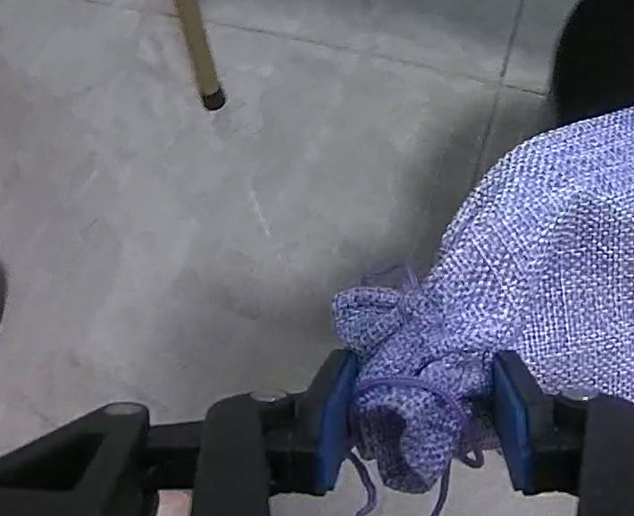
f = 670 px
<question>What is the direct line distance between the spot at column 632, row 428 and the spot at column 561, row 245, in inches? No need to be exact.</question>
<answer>Best guess: 3 in.</answer>
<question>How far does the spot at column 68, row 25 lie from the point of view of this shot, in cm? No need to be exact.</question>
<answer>It's 69 cm away.</answer>
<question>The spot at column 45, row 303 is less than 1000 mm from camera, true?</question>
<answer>yes</answer>
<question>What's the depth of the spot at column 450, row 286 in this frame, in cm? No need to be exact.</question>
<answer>The camera is 15 cm from the spot at column 450, row 286.</answer>
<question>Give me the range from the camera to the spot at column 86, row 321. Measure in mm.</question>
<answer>Depth: 536 mm.</answer>
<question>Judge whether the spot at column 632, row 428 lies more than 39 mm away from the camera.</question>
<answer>yes</answer>
